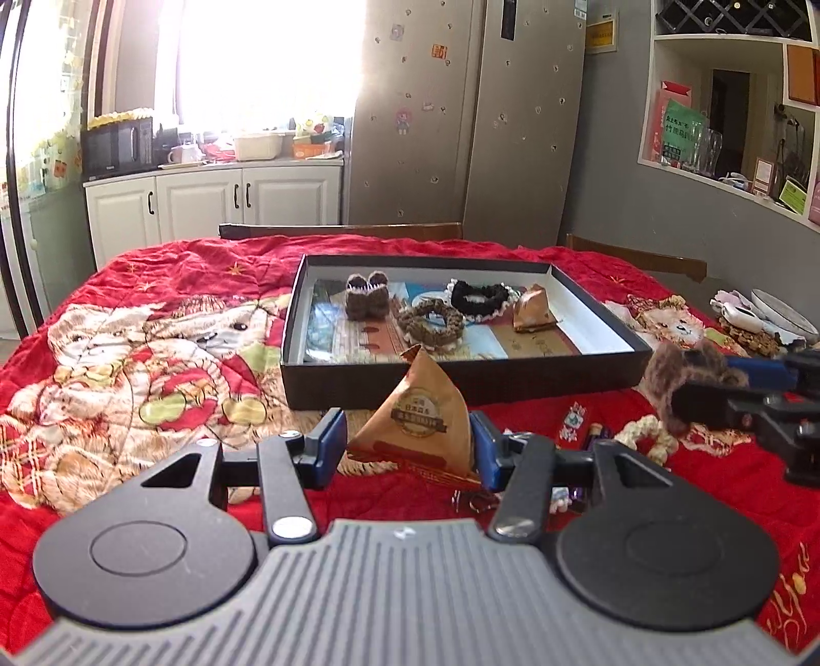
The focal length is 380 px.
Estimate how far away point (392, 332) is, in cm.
35.4
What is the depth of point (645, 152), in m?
1.074
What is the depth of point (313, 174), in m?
1.580
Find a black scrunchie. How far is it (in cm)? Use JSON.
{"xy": [496, 294], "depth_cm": 39.8}
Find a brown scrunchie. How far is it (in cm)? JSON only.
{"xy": [411, 320], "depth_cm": 33.3}
